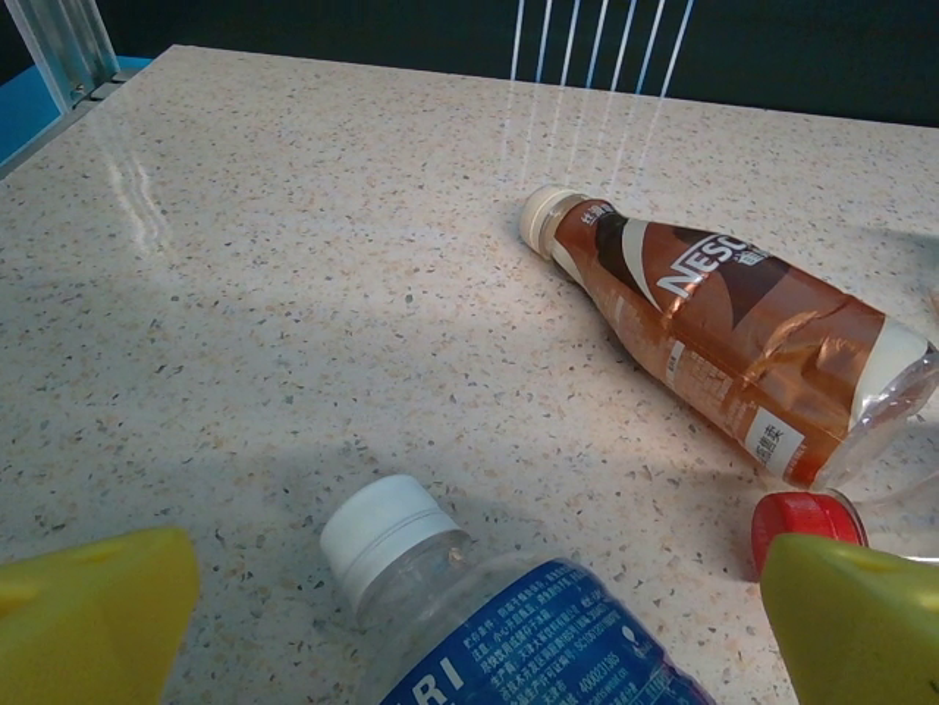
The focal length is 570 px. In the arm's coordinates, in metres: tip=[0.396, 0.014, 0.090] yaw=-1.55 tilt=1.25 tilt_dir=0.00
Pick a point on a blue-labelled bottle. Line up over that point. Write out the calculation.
Blue-labelled bottle: at (506, 624)
Going straight down, the gripper lands at: (466, 616)
Gap right in the image ~ 0.008 m
Gap up in the image ~ -0.002 m
Image right, in the arm's axes = (cos(yaw), sin(yaw)) = (cos(-1.55), sin(-1.55)) = (0.021, -1.000)
Image up, in the arm's axes = (-sin(yaw), cos(yaw)) = (1.000, 0.021)
Move = gap right * image right + gap up * image up = 0.008 * (0.021, -1.000) + (-0.002) * (1.000, 0.021) = (-0.002, -0.008) m
Goal = tip + move = (0.396, 0.014) + (-0.002, -0.008) = (0.394, 0.006) m
Distance to move = sqrt((-0.002)**2 + (-0.008)**2) = 0.008 m
Lined up to begin with (within 0.02 m)? 0.008 < 0.02, so yes
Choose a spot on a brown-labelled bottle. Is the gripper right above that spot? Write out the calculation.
Brown-labelled bottle: at (721, 344)
Going straight down, the gripper lands at: (466, 616)
Gap right in the image ~ 0.078 m
Gap up in the image ~ 0.086 m
Image right, in the arm's axes = (cos(yaw), sin(yaw)) = (cos(-1.55), sin(-1.55)) = (0.021, -1.000)
Image up, in the arm's axes = (-sin(yaw), cos(yaw)) = (1.000, 0.021)
Move = gap right * image right + gap up * image up = 0.078 * (0.021, -1.000) + 0.086 * (1.000, 0.021) = (0.088, -0.076) m
Goal = tip + move = (0.396, 0.014) + (0.088, -0.076) = (0.484, -0.062) m
Distance to move = sqrt(0.088**2 + (-0.076)**2) = 0.116 m
Lined up (within 0.02 m)? 0.116 >= 0.02, so no
